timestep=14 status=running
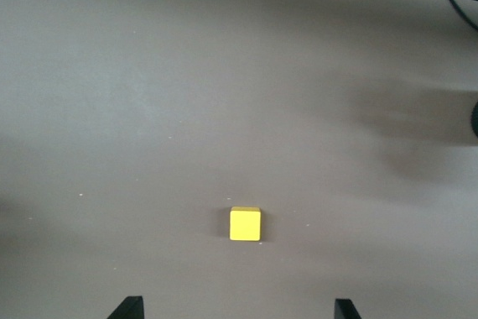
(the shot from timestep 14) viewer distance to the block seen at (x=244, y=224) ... 54 centimeters
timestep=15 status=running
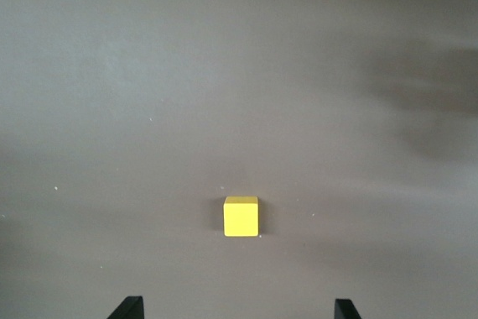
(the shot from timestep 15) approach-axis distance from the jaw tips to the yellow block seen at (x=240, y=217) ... 31 centimeters
